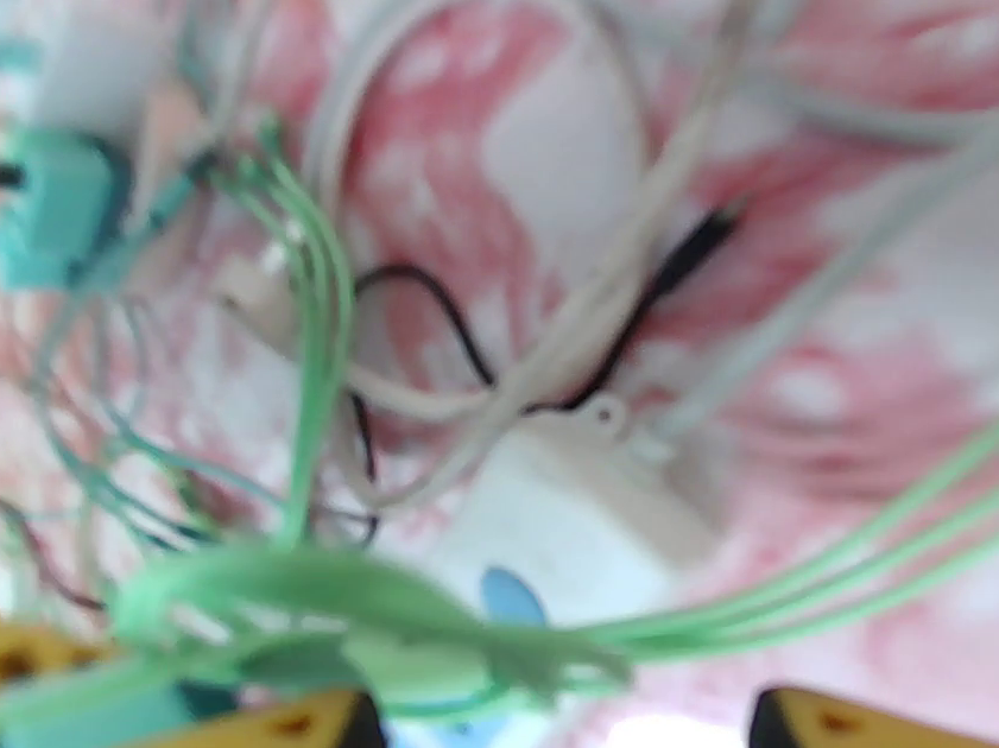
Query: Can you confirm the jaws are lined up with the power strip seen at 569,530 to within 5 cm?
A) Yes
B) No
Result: A
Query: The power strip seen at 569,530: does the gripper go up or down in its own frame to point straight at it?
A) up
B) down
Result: B
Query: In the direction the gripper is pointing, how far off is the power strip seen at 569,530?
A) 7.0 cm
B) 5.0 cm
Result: A
